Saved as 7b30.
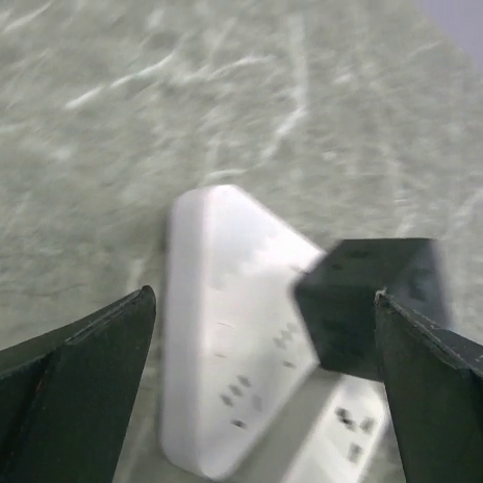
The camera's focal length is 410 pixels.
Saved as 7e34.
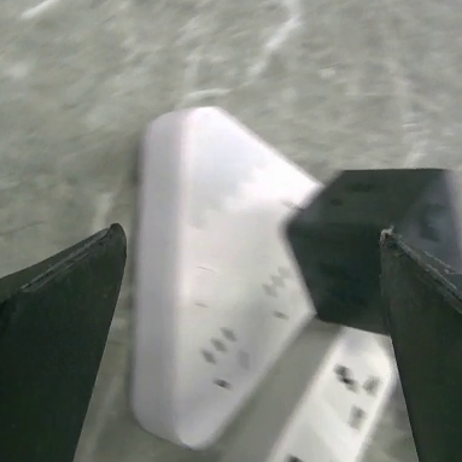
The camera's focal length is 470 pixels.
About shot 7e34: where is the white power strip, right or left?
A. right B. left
A
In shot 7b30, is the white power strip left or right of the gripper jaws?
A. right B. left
A
